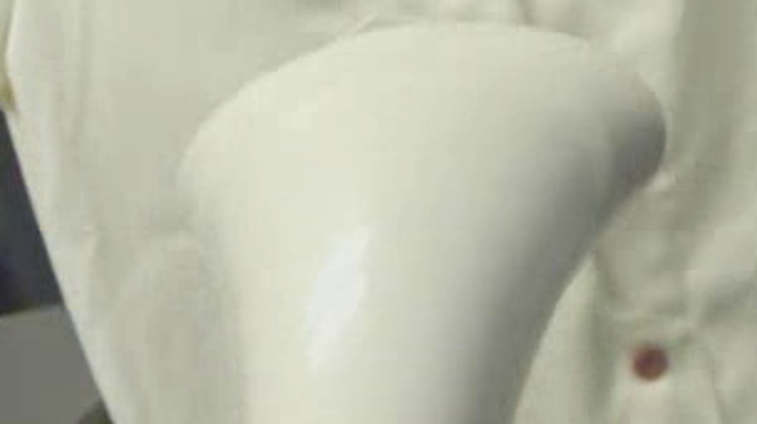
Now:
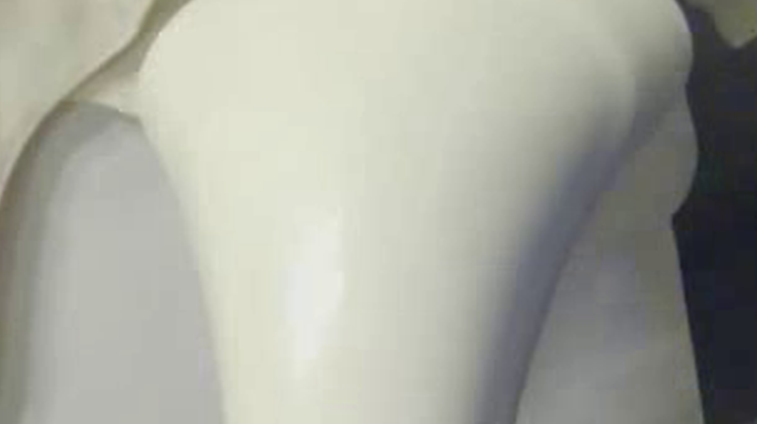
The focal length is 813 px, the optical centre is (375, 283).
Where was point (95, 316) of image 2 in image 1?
out of view
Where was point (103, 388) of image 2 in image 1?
out of view
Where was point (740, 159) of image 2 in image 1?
out of view
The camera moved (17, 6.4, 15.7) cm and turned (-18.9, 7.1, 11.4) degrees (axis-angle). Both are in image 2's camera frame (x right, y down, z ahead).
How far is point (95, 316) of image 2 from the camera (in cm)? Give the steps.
Same point in image 1: out of view, so can't triangulate
Depth: about 25.6 cm
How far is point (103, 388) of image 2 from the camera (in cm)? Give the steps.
Same point in image 1: out of view, so can't triangulate
Depth: about 27.7 cm
